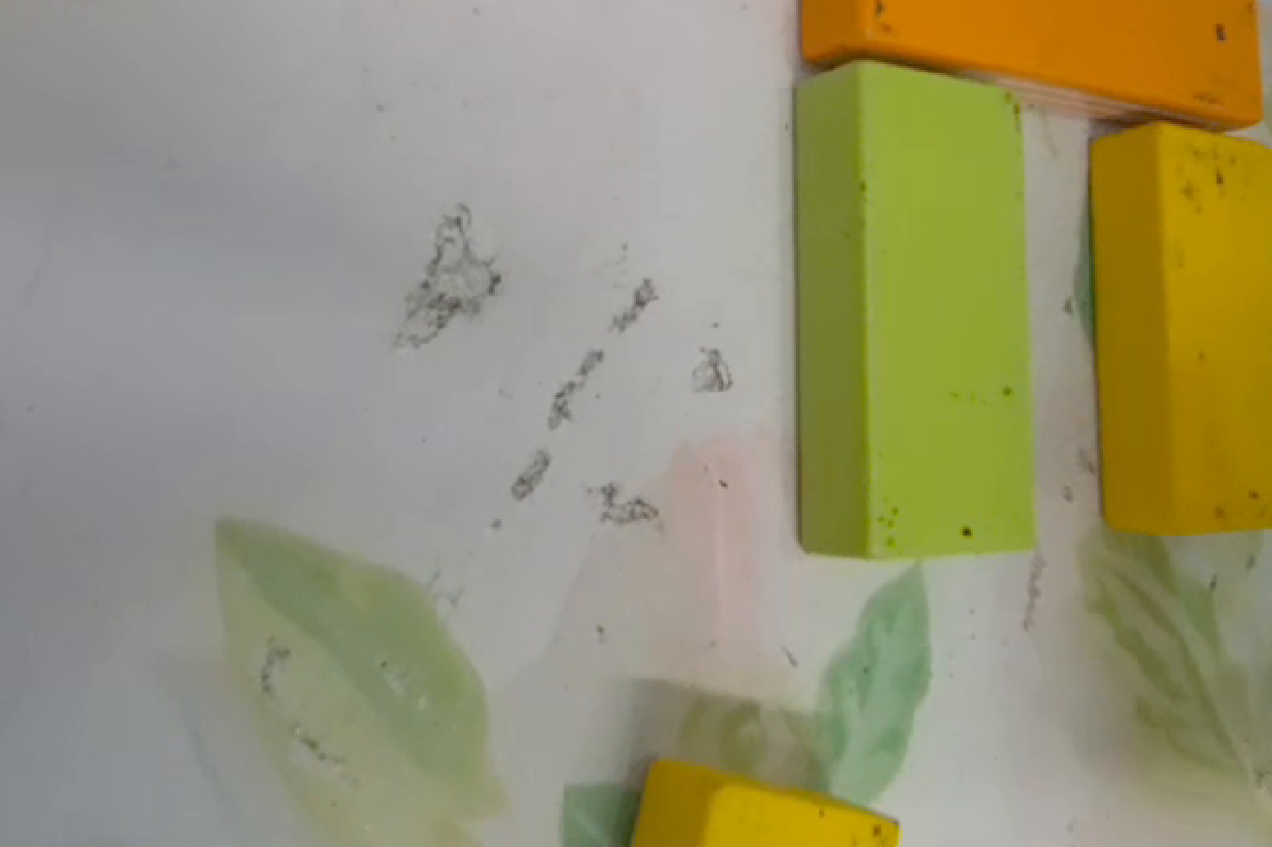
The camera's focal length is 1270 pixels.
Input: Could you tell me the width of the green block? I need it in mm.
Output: 32 mm
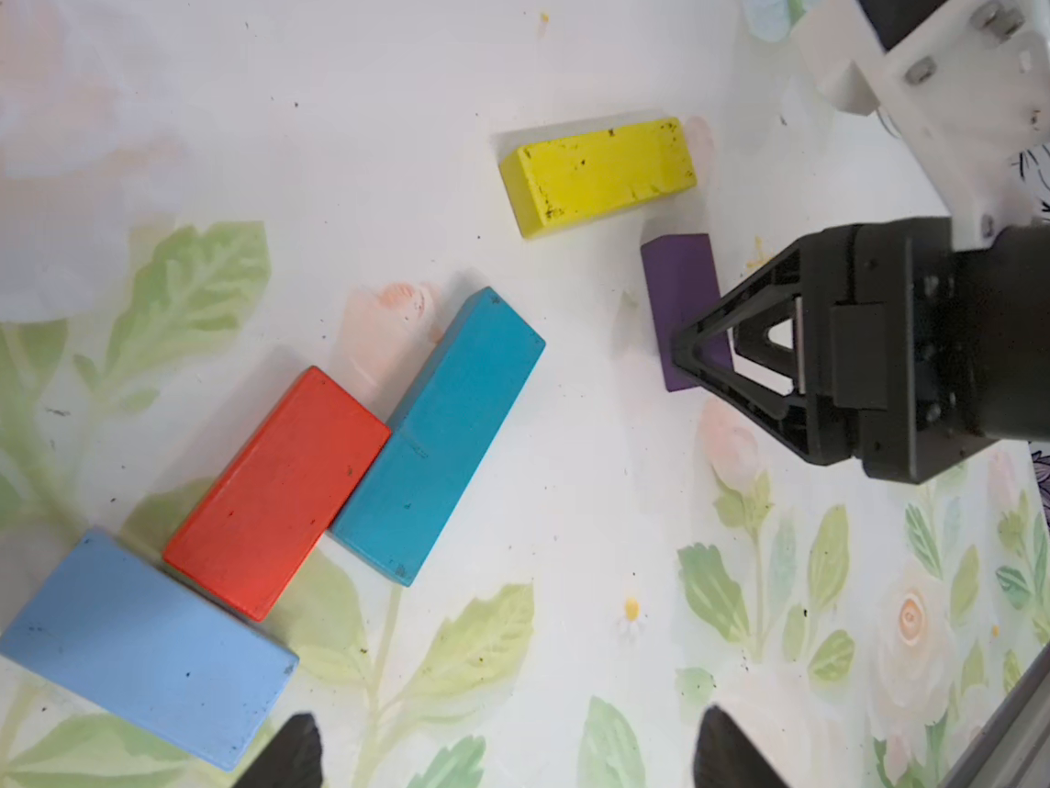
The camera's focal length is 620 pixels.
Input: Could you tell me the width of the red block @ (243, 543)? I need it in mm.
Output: 30 mm
